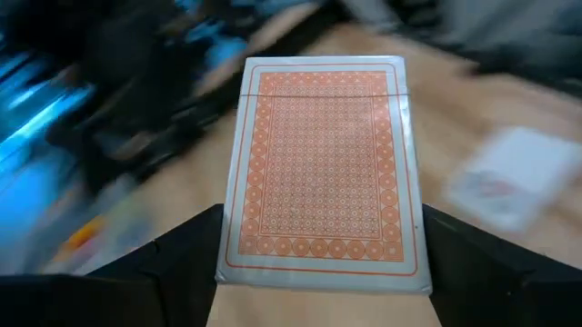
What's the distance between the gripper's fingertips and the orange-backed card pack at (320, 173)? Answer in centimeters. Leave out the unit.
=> 2.0
